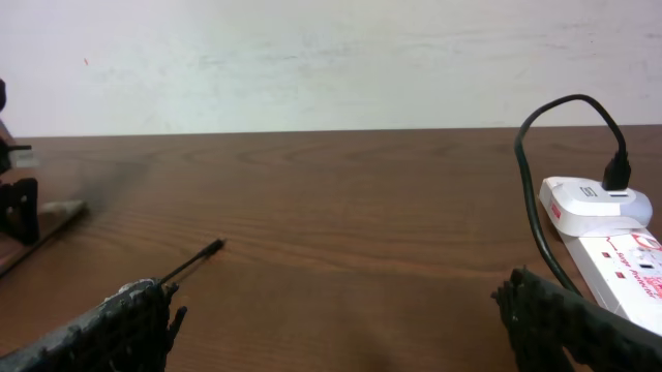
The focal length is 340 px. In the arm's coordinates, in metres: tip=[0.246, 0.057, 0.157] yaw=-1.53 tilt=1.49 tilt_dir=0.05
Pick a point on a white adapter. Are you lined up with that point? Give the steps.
White adapter: pixel (601, 217)
Where the gripper would land if lowered vertically: below the image
Offset right in the image ≈ 0.223 m
Offset up in the image ≈ 0.175 m
Image right, in the arm's axes = (cos(yaw), sin(yaw)) = (cos(-1.53), sin(-1.53)) = (0.041, -0.999)
Image up, in the arm's axes = (-sin(yaw), cos(yaw)) = (0.999, 0.041)
Move = offset right × image right + offset up × image up = 0.223 × (0.041, -0.999) + 0.175 × (0.999, 0.041) = (0.184, -0.216) m
New position = tip + move = (0.246, 0.057) + (0.184, -0.216) = (0.430, -0.159) m
Length of the move = √(0.184² + (-0.216)²) = 0.284 m
Lined up (within 0.02 m)? 0.284 ≥ 0.02, so no
